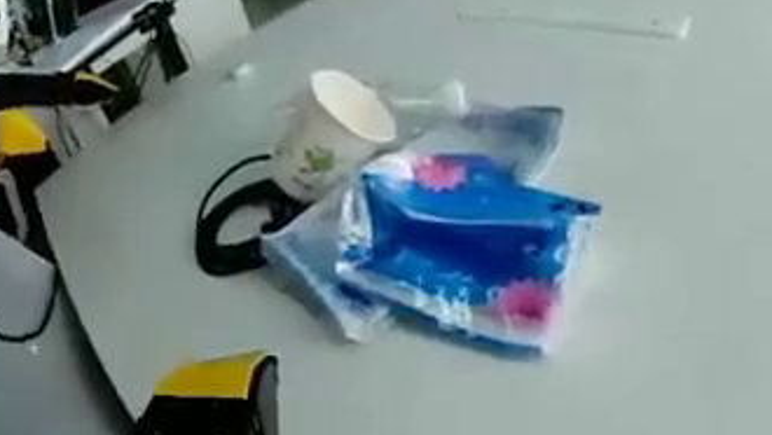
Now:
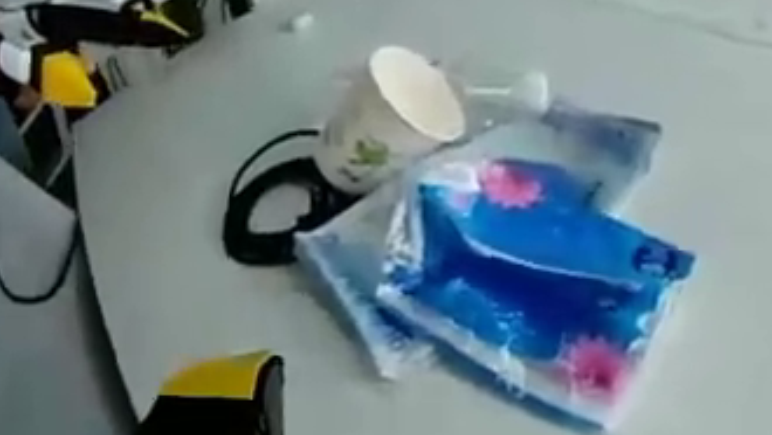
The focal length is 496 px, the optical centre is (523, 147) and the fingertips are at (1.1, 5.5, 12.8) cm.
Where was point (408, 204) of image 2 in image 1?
[354, 192]
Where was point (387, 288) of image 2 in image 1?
[344, 265]
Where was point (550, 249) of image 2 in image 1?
[477, 209]
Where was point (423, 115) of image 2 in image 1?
[361, 122]
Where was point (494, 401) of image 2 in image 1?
[445, 343]
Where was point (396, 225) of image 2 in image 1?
[346, 211]
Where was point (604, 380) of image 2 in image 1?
[536, 312]
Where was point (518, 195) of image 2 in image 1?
[446, 178]
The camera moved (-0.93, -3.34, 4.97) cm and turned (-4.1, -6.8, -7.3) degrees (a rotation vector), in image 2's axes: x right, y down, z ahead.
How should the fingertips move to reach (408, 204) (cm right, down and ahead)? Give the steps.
Same point in image 1: (354, 192)
Lens distortion: small
Without the rotation = (354, 192) rotated by (4.1, 6.8, 7.3) degrees = (416, 138)
Parallax in y = 138 - 204 = -66 px
Pixels from centre = 138 - 147 = -9 px
Depth = (focal length * move down - pixels from centre * move ahead) / parallax = (496 * (-3.34) - (-9) * 4.97) / (-66) = (-1656.64 - (-44.73)) / (-66) = -1611.91 / (-66) = 24.4 cm
Right of the camera = (x - centre x) * depth / focal length = (408 - 523) * 24.4 / 496 = -5.7 cm
Down from the camera = (y - centre y) * depth / focal length = (204 - 147) * 24.4 / 496 = 2.8 cm
From the fingertips = (right, down, depth) - fingertips = (-5.7, 2.8, 24.4) - (1.1, 5.5, 12.8) = (-6.8, -2.7, 11.6) cm
Between the fingers? no
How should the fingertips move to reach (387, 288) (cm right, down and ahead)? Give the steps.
Same point in image 1: (344, 265)
Lens distortion: small
Without the rotation = (344, 265) rotated by (4.1, 6.8, 7.3) degrees = (399, 206)
Parallax in y = 206 - 288 = -82 px
Pixels from centre = 206 - 147 = 59 px
Depth = (focal length * move down - pixels from centre * move ahead) / parallax = (496 * (-3.34) - 59 * 4.97) / (-82) = (-1656.64 - 293.23) / (-82) = -1949.87 / (-82) = 23.8 cm
Right of the camera ≈ -6.9 cm
Down from the camera ≈ 7.2 cm
From the fingertips = (right, down, depth) - fingertips = (-6.9, 7.2, 23.8) - (1.1, 5.5, 12.8) = (-8.0, 1.7, 11.0) cm
Between the fingers? no
